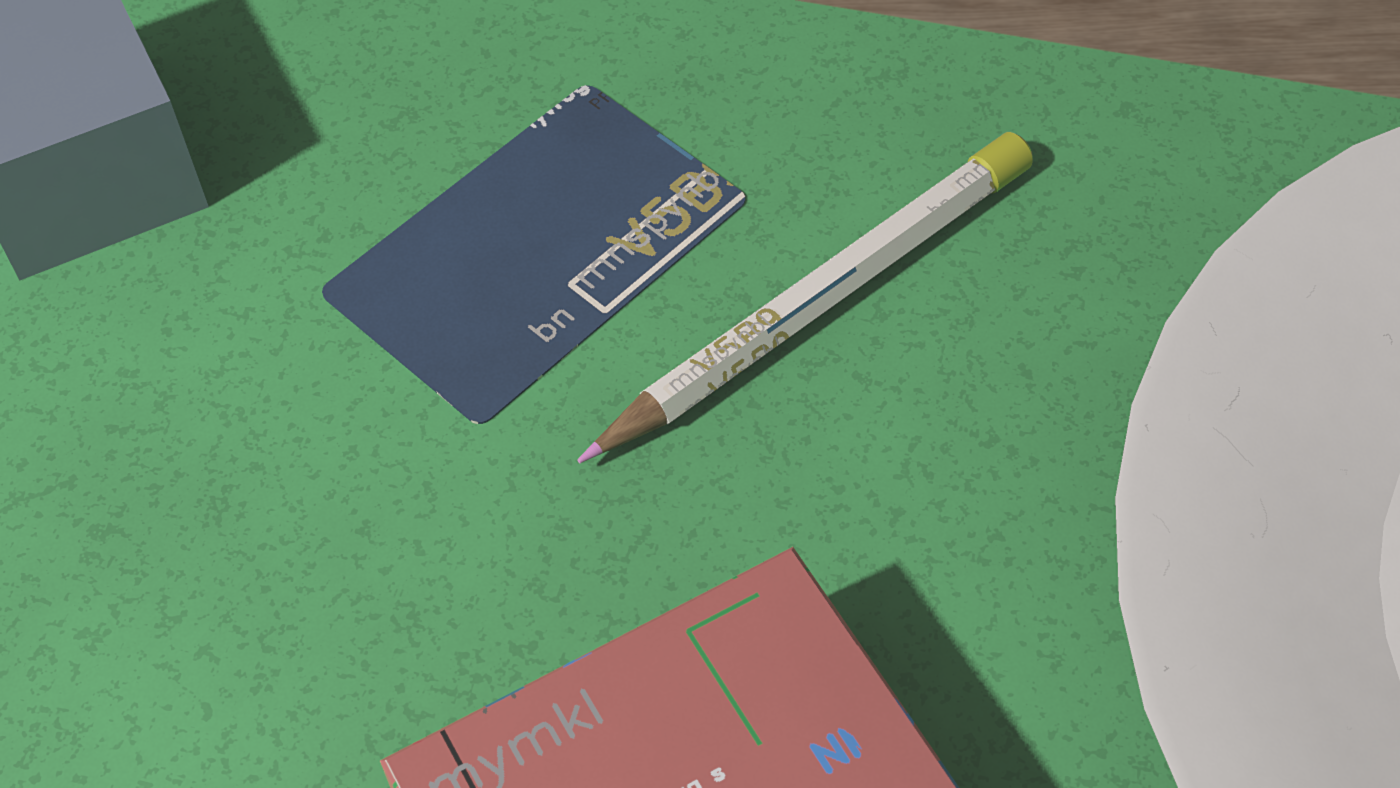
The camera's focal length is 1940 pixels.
How distant is the pencil at (817, 292) from the card at (532, 252)?
6.7 cm.

Work out how far the point at (1336, 537) is from the camera's viewpoint.
39.1 cm.

What is the direct line distance between the point at (381, 334) and the point at (1134, 744)?
18.3 cm.

Please identify which of the point at (133, 0) and the point at (1011, 443) is nearest the camera.
The point at (1011, 443).

i need the depth for the card at (532, 252)
44.3 cm.

closer to camera: the point at (933, 736) or the point at (637, 168)?
The point at (933, 736).

I need to know which of the point at (1134, 744) and the point at (381, 334) is farther from the camera.
The point at (381, 334).

how far away is the pencil at (817, 292) from the camera in this shot
42.4 cm.

